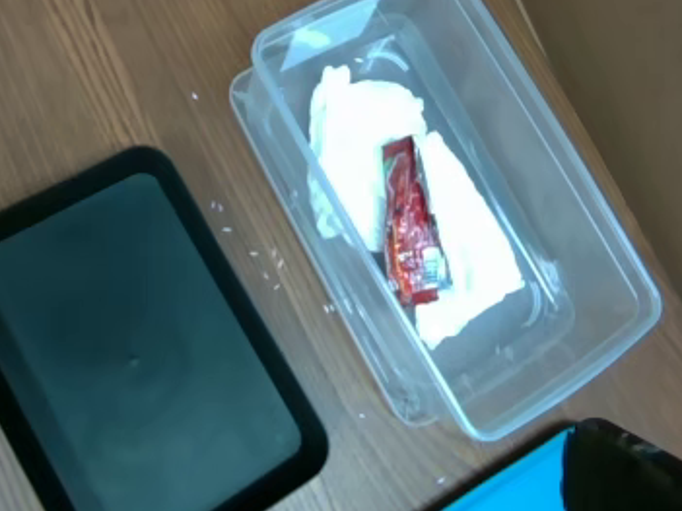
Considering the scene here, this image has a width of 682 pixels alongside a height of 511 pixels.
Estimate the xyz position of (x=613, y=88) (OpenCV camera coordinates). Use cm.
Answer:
(24.2, -15.1, 58.9)

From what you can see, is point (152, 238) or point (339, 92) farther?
point (339, 92)

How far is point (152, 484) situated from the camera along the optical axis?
447mm

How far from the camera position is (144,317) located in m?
0.462

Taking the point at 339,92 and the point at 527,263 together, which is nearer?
the point at 339,92

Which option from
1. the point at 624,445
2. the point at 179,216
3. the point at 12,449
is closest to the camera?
the point at 624,445

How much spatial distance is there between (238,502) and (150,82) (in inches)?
13.07

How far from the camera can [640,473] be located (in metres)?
0.084

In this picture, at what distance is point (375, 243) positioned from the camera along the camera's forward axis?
51.0cm

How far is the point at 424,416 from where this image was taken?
526 mm

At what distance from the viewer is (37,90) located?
46.3 cm

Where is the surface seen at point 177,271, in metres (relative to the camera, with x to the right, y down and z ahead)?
(-0.126, 0.012, 0.475)

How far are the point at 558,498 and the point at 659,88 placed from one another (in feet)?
1.142

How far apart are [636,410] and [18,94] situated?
0.586 m

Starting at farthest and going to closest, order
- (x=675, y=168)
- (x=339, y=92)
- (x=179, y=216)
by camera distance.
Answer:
(x=675, y=168)
(x=339, y=92)
(x=179, y=216)

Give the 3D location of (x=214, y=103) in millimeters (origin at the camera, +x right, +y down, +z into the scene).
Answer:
(-105, -126, 510)

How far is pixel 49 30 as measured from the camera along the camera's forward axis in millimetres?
473

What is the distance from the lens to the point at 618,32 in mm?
555

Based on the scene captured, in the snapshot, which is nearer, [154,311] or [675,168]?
[154,311]

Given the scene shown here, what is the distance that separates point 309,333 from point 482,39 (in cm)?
26.3

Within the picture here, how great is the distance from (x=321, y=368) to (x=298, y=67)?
24.6cm

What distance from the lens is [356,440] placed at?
1.660 feet

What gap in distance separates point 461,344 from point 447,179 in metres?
0.138
